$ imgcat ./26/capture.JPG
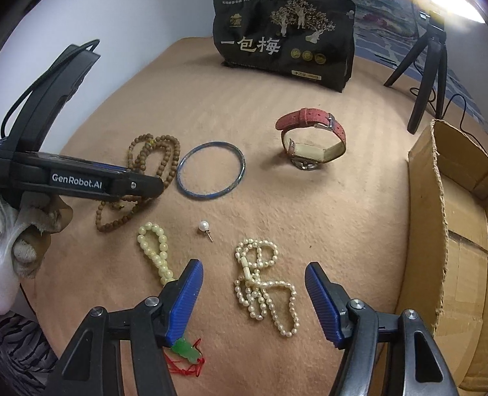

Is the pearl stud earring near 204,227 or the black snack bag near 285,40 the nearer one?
the pearl stud earring
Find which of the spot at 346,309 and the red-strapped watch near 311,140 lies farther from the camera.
the red-strapped watch near 311,140
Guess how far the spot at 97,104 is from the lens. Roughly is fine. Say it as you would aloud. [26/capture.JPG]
three hundred fifty-three millimetres
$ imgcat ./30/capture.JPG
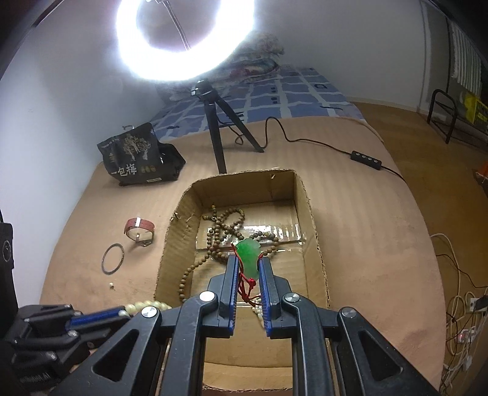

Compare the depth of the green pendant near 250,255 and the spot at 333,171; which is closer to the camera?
the green pendant near 250,255
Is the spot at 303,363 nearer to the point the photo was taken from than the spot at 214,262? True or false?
true
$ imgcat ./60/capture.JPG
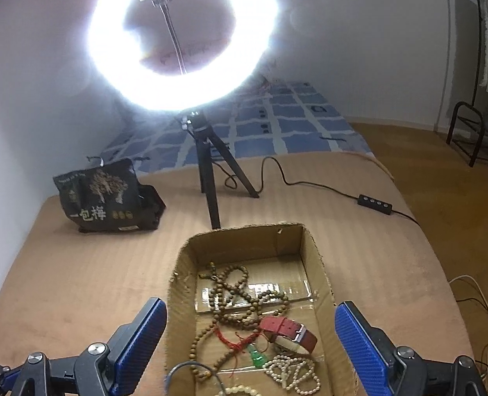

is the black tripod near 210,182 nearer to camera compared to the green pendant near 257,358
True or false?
false
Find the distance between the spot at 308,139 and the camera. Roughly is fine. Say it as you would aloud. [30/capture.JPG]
four hundred millimetres
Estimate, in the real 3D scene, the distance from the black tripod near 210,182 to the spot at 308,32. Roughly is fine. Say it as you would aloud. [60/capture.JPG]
one thousand four hundred forty-three millimetres
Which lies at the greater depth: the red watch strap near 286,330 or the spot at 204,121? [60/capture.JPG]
the spot at 204,121
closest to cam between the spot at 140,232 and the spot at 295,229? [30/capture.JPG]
the spot at 295,229
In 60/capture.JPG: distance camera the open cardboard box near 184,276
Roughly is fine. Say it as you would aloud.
two hundred ninety-six millimetres
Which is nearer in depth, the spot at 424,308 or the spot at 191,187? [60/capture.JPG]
the spot at 424,308
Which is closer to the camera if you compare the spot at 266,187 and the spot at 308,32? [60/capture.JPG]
the spot at 266,187
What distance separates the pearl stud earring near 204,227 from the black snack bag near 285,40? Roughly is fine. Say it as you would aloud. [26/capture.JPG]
two hundred eighty-eight millimetres
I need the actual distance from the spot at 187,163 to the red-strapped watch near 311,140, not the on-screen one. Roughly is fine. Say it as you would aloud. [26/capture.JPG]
one hundred thirty-four millimetres
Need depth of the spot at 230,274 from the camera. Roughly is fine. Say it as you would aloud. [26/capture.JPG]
one hundred forty-five millimetres
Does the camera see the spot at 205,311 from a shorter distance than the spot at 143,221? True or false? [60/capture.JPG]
true
